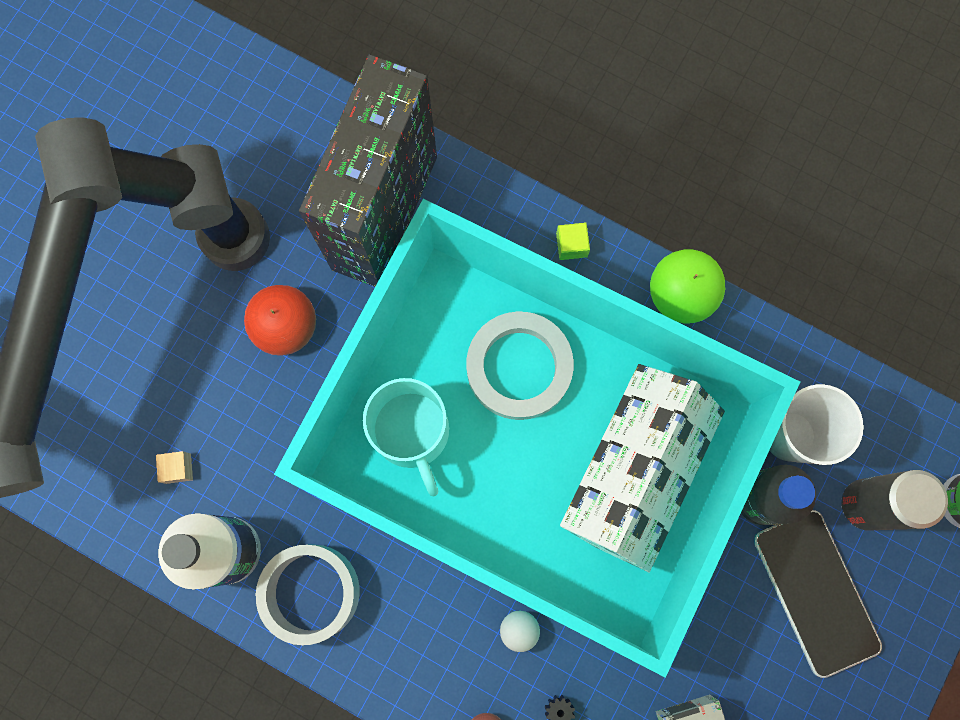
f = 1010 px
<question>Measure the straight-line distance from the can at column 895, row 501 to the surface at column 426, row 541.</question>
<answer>Best guess: 428 millimeters.</answer>
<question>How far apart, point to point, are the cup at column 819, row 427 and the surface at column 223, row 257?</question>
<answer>~645 millimeters</answer>
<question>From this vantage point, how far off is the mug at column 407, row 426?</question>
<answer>Close to 1054 millimeters.</answer>
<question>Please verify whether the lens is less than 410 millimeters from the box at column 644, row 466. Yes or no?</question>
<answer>no</answer>
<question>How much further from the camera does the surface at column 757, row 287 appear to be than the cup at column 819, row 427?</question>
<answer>794 millimeters, approximately.</answer>
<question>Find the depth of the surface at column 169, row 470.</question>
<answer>Around 1026 millimeters.</answer>
